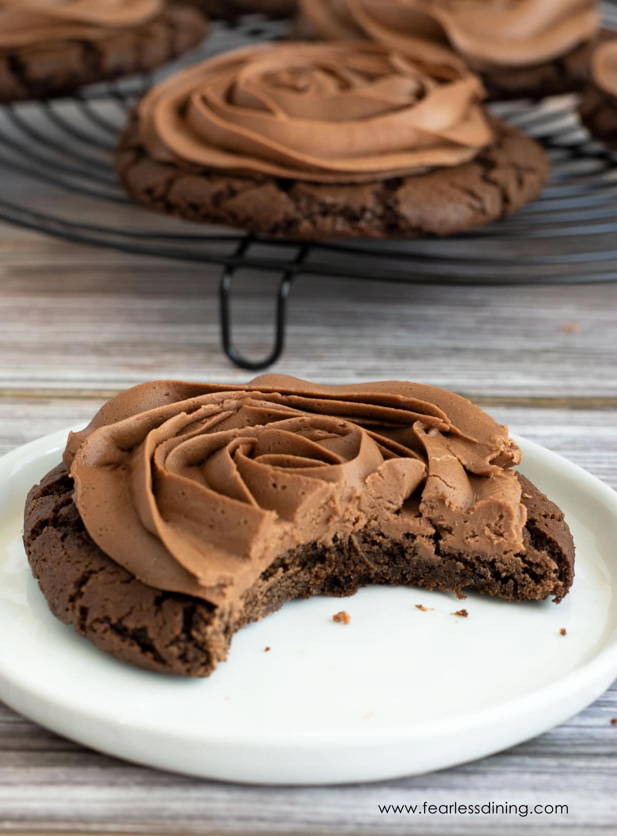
For the spot at column 445, row 700 versus the partially visible cookie near column 327, row 149, closer to the camera is the spot at column 445, row 700.
Between the cooling rack wire leg and the frosted chocolate cookie near column 278, row 513, the object deeper in the scene is the cooling rack wire leg.
Measured from the camera, the chocolate cookie near column 288, row 578 is 0.24 meters away.
Seen from the camera, the spot at column 163, row 534 lies at a depth of 0.22 meters.
The camera's distance to the spot at column 79, row 535 comes out to 0.23 meters.
